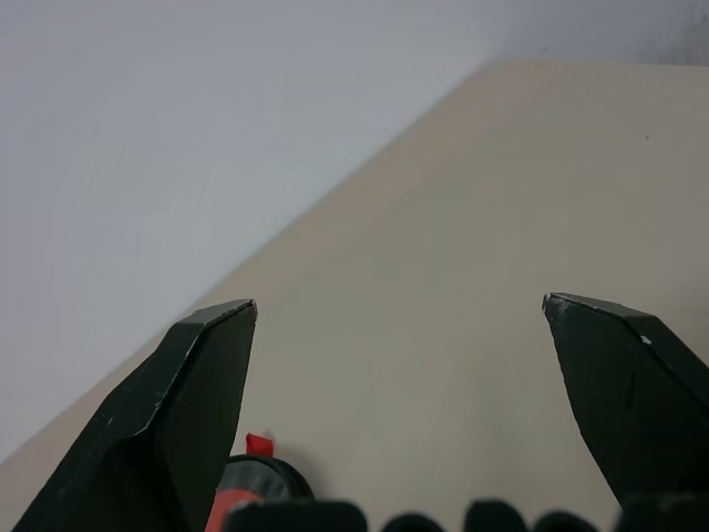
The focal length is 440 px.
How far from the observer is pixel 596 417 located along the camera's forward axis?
8.2 cm

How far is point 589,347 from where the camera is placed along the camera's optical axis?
0.08m

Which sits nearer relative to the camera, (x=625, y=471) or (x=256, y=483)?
(x=625, y=471)

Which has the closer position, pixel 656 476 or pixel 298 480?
pixel 656 476

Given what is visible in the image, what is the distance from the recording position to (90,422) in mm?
59

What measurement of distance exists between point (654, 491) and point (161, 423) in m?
0.07

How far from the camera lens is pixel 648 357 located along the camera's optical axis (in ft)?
0.23

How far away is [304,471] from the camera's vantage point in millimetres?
266

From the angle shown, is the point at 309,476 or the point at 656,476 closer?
the point at 656,476

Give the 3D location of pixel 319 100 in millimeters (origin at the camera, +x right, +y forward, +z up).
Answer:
(-34, 516, 196)

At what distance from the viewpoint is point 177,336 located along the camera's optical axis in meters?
0.07

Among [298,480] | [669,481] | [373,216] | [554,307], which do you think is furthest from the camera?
[373,216]

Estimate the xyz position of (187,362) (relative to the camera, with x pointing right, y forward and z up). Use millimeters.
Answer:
(-25, 68, -15)

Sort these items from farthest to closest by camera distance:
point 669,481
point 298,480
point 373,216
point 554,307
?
point 373,216 > point 298,480 > point 554,307 > point 669,481

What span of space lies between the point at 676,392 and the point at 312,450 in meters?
0.24

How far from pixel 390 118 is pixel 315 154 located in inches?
4.12

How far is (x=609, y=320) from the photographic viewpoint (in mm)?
78

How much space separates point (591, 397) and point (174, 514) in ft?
0.25

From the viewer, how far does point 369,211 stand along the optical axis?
17.95 inches

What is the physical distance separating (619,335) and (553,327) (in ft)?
0.08

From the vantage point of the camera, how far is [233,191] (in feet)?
1.77

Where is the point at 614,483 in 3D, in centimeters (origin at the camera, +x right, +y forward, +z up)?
(4.7, 7.6, -3.9)
